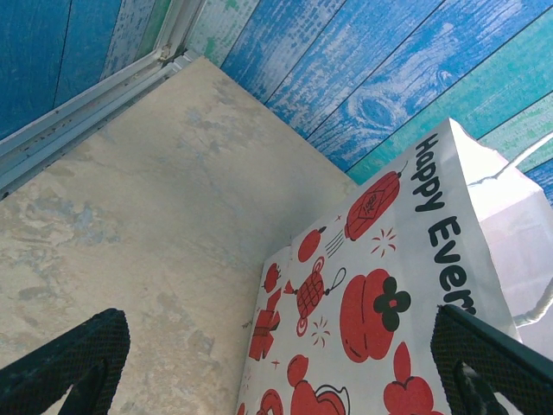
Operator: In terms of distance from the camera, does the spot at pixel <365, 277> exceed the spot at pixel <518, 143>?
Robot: no
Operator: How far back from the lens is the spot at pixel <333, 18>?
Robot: 18.3 inches, roughly.
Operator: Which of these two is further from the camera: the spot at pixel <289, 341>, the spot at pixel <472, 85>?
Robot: The more distant is the spot at pixel <472, 85>.
